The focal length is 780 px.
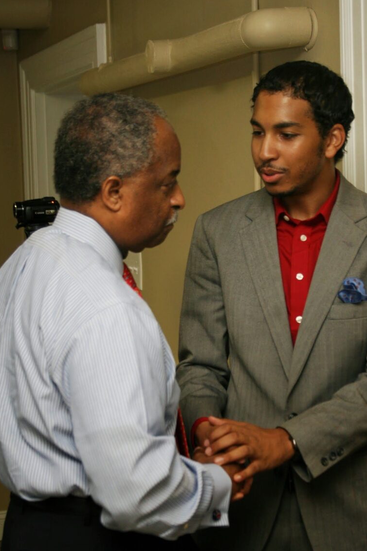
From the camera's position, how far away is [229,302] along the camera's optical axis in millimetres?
1876

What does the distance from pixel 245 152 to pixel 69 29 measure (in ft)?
6.07

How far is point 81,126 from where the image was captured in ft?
4.60

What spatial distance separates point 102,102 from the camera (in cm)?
141

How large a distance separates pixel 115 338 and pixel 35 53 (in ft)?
12.4

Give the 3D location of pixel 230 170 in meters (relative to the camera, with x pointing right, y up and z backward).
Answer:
(0.17, 0.38, -2.84)

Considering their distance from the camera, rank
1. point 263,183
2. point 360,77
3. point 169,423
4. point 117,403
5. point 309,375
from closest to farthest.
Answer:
point 117,403 < point 169,423 < point 309,375 < point 360,77 < point 263,183

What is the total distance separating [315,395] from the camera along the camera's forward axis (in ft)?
5.85

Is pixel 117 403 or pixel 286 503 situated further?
pixel 286 503

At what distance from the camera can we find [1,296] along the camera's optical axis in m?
1.42

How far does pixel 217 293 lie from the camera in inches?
76.1

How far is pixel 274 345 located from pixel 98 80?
1.93m

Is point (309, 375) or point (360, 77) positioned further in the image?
point (360, 77)

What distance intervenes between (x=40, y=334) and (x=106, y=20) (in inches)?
109

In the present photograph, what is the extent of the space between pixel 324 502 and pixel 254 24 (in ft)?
4.45

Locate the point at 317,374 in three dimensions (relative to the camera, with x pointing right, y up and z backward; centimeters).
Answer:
(31, -23, -178)

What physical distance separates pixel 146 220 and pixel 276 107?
0.61 meters

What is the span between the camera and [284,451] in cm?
168

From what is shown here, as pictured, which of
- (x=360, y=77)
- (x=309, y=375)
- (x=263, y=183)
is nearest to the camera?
(x=309, y=375)

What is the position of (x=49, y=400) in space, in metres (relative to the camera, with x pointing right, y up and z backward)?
(-0.22, -0.21, -1.28)

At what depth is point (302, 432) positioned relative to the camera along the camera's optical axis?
5.56 feet

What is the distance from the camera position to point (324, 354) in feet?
5.83

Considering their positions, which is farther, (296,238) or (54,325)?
(296,238)
